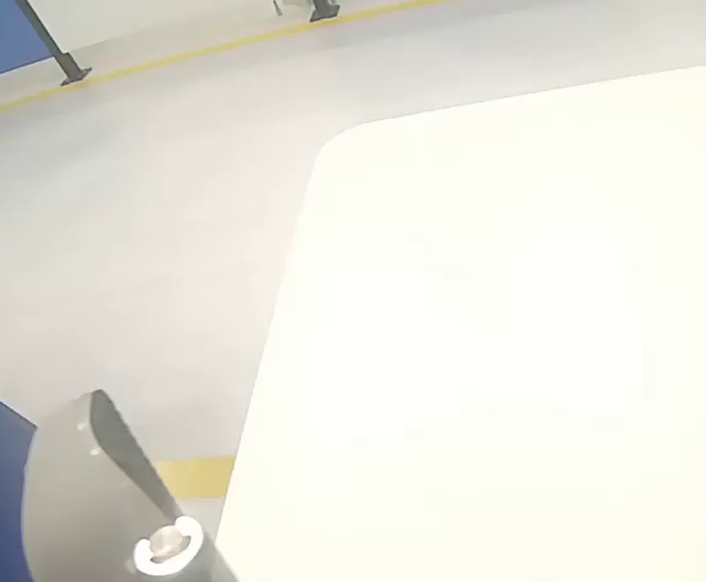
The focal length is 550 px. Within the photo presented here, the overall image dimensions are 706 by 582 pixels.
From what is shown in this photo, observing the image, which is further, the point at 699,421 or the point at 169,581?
the point at 699,421

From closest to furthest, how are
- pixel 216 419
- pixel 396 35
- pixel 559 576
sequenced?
pixel 559 576, pixel 216 419, pixel 396 35

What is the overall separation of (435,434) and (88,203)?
2372mm

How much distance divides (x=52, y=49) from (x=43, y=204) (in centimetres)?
124.0

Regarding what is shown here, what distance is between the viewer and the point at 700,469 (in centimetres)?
22.5

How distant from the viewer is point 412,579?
23.7 cm

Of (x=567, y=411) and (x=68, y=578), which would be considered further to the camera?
(x=567, y=411)

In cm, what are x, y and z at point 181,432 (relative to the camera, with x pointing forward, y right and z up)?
(142.0, -42.3, -35.0)

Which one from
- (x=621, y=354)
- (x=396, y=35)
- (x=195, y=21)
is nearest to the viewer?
(x=621, y=354)

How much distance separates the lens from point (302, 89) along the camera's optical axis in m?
2.520

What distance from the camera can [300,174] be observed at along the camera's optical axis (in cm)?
205.5

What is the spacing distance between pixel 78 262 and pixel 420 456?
81.29 inches

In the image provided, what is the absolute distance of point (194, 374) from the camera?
1544 mm

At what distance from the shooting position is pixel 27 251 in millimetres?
2279

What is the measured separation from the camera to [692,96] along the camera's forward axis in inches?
17.58

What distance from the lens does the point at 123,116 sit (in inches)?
112.96

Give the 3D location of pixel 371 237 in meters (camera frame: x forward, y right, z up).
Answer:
(0.448, 0.016, 0.041)

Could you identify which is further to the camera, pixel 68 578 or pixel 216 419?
pixel 216 419

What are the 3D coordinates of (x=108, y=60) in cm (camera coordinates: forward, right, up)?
(335.0, -124.2, 116.9)

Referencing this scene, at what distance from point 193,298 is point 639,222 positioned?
1.555 meters

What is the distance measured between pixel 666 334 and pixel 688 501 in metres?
0.108

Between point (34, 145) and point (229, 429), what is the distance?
2205 mm

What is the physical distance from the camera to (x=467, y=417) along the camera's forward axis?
296mm
